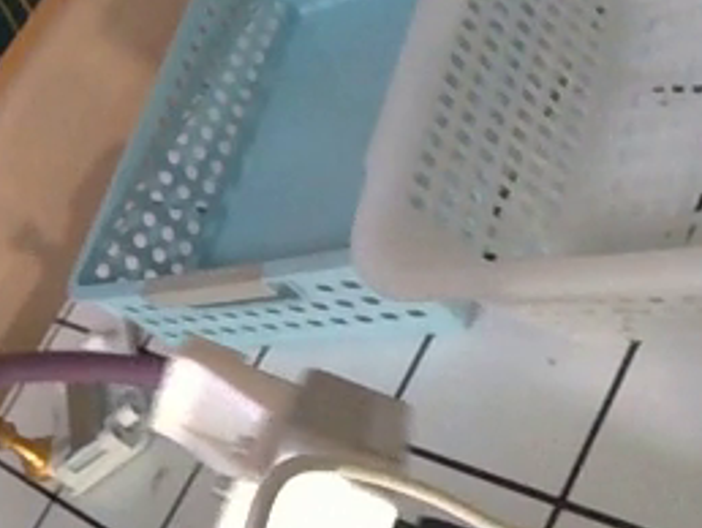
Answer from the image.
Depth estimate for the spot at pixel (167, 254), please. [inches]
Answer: 24.2in
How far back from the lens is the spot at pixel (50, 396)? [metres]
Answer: 0.666m
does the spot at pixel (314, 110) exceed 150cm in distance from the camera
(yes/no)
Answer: no
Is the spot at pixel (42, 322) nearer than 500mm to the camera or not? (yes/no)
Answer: no
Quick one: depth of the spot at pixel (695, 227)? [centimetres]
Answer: 46.2cm
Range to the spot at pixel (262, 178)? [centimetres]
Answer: 65.7cm
